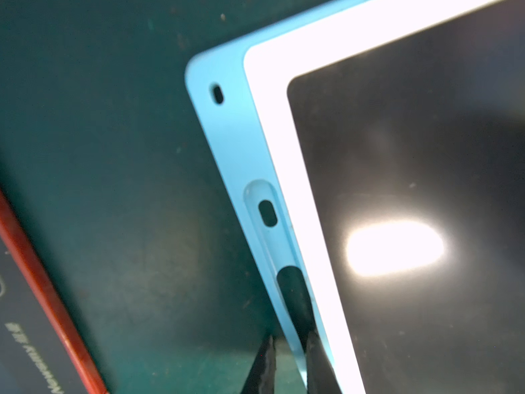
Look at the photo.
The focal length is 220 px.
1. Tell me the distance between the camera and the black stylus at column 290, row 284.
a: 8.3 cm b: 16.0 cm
a
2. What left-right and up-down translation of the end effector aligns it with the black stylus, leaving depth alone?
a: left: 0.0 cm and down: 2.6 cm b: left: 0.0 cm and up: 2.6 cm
b
